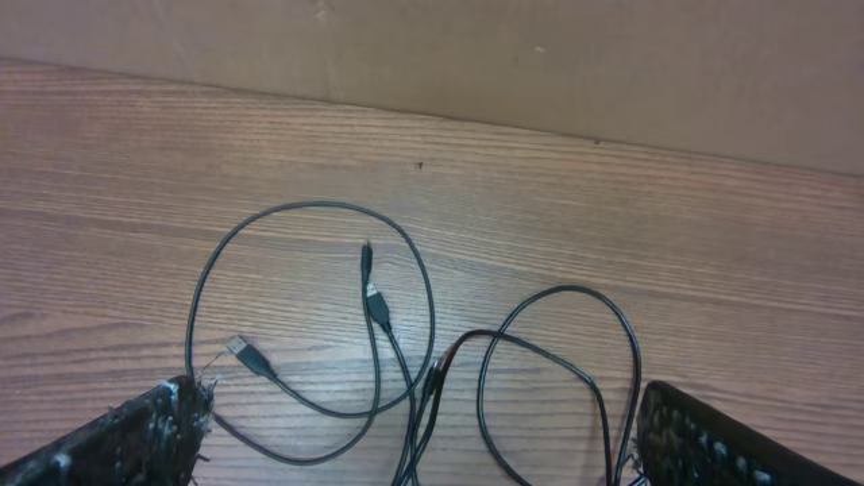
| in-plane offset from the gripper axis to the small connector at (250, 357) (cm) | 15.6 left; 17.8 down |
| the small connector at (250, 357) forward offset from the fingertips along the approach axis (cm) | 22.9 |
